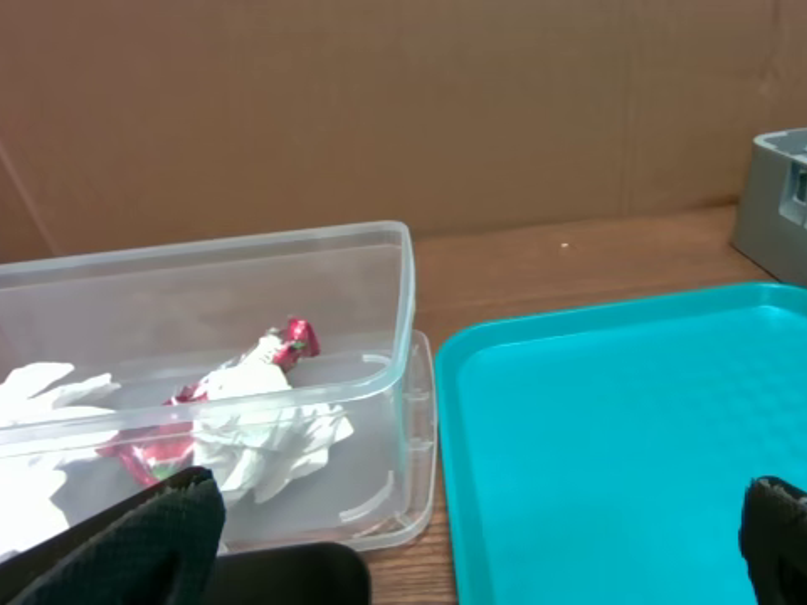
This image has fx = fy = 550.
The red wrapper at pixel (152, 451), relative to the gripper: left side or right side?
It's left for the red wrapper at pixel (152, 451).
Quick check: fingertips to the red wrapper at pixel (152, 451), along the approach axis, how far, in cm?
About 12 centimetres along the axis.
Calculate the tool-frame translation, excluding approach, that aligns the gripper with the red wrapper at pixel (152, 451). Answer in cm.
Move the gripper 15 centimetres to the left and 10 centimetres down.
